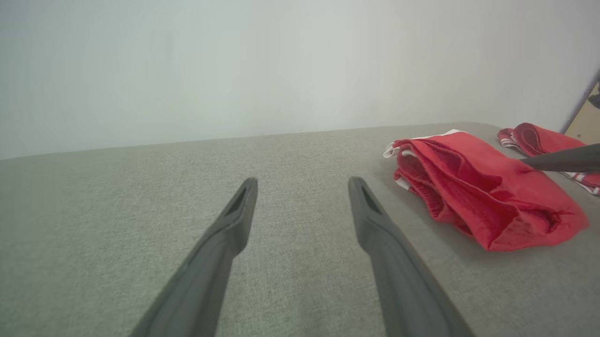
Operator: Is it the striped cloth at pixel (539,137) or the spot at (195,208) that's closer to the camera? Reply in plain English.
Robot: That's the spot at (195,208).
Operator: Does the spot at (348,170) appear closer to the camera than the garment at pixel (483,192) in this picture?
Robot: no
Operator: distance camera the spot at (512,303)
Use metres. Round it. Reply in plain English.
Robot: 0.16 m or so.
Operator: What's the distance to the spot at (302,247) from the camera position (metres)? Round it. Reply in plain English.
Robot: It's about 0.18 m away.
Operator: Say how far the garment at pixel (483,192) is from the striped cloth at pixel (539,137). Use metres. Round it. Reply in plain English.
Robot: Approximately 0.31 m.
Operator: How far back from the lens is the spot at (403,305) (metres)? Round it. Reply in plain English.
Robot: Estimated at 0.06 m.
Operator: distance the spot at (148,281) and the spot at (302,247)
Use metres. Round it. Reply in plain English.
Robot: Best guess: 0.11 m.
